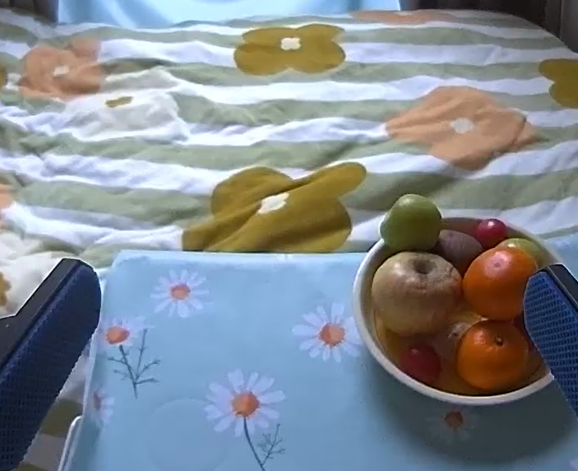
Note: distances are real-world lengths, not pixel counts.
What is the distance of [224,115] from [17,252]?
484 mm

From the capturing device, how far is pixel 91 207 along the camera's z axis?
82.7 cm

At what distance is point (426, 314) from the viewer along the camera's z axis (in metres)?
0.371

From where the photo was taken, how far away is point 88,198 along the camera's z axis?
0.839 meters

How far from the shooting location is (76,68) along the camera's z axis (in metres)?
1.121

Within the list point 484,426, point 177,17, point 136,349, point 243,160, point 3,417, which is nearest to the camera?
point 3,417

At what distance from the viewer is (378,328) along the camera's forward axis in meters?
0.417

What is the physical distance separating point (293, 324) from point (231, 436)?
0.380 feet

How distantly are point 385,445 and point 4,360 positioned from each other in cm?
32.9

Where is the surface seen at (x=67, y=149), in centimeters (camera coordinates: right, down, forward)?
(-44.3, -15.3, 93.5)

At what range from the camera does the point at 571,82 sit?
3.277 ft

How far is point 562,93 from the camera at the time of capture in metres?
0.975

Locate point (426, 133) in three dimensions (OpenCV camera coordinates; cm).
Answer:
(25.7, -18.5, 91.0)

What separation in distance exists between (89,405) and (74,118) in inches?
31.58

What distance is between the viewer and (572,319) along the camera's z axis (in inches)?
3.59

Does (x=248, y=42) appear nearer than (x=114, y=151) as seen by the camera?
No

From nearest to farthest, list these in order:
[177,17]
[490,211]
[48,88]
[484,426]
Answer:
[484,426]
[490,211]
[48,88]
[177,17]

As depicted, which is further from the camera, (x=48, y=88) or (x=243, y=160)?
(x=48, y=88)

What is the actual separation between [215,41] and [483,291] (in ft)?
3.305

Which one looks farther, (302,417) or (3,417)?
(302,417)

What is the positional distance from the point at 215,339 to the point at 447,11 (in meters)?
1.250

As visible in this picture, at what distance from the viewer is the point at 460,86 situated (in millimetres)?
1010

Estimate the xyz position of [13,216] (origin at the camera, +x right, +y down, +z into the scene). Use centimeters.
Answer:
(-48.9, -1.1, 81.0)
